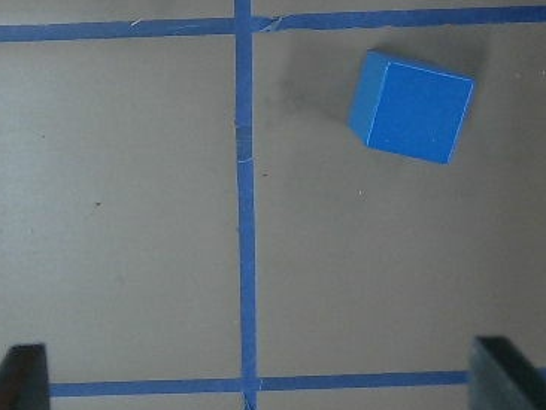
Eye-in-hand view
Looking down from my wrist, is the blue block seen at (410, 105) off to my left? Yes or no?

No.

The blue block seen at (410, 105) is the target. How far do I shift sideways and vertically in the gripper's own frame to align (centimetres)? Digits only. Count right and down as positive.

9.9, -3.4

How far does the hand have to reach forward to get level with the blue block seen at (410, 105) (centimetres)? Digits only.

21.9

